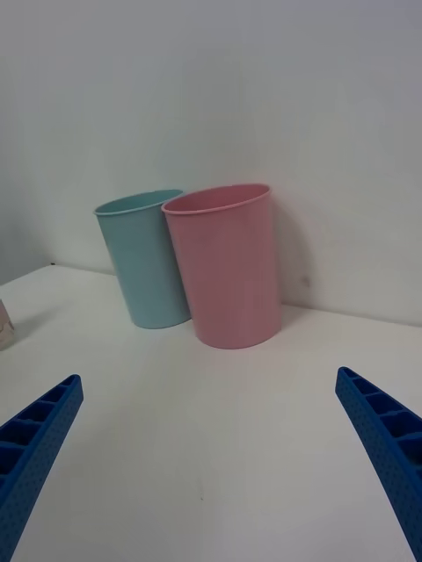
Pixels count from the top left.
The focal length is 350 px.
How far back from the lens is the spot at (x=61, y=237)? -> 1003 millimetres
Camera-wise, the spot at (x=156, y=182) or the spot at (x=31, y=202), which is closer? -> the spot at (x=156, y=182)
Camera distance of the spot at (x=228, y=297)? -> 498 millimetres
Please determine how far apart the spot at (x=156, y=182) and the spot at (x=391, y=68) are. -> 435 millimetres
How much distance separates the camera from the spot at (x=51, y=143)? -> 845 millimetres
